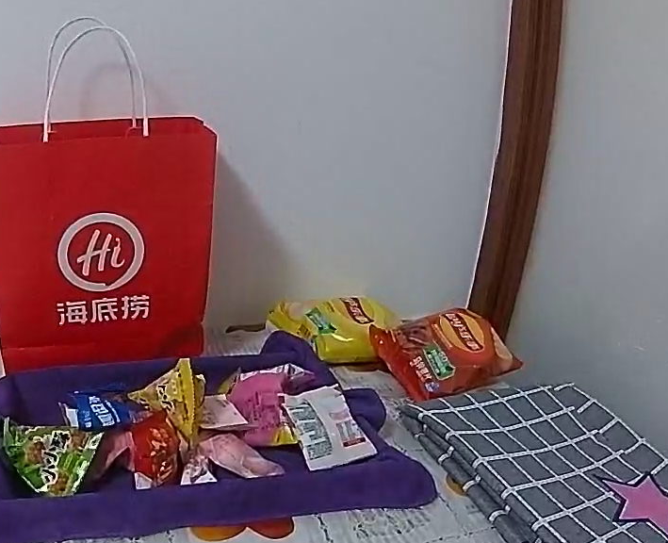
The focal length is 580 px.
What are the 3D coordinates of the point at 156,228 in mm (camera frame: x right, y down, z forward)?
(-169, -46, 549)

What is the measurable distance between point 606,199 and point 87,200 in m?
0.638

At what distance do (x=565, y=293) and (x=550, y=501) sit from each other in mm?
407

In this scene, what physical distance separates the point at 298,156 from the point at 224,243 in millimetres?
146

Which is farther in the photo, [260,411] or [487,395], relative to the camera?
[487,395]

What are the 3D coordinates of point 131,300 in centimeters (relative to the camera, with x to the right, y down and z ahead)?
(-20.5, 2.6, 56.6)

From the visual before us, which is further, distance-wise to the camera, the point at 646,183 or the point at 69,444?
the point at 646,183

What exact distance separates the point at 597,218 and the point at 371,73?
1.143ft

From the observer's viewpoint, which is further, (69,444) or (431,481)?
(431,481)

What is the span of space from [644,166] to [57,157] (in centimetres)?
67.0

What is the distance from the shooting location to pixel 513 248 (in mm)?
877

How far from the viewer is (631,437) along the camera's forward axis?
600 millimetres

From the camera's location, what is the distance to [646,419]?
2.169 ft

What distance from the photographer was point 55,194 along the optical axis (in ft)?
1.602

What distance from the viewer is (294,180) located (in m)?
0.737

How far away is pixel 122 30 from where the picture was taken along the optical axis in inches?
22.86

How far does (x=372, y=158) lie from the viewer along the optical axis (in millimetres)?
775

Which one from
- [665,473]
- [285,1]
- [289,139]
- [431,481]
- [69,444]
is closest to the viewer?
[69,444]

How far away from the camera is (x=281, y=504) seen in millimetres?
424

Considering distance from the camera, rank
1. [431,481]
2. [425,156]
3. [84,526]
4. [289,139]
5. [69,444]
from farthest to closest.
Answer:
[425,156] → [289,139] → [431,481] → [69,444] → [84,526]

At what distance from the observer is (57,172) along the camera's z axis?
0.482 metres

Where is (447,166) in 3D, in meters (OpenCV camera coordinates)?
(0.168, -0.158, 0.833)
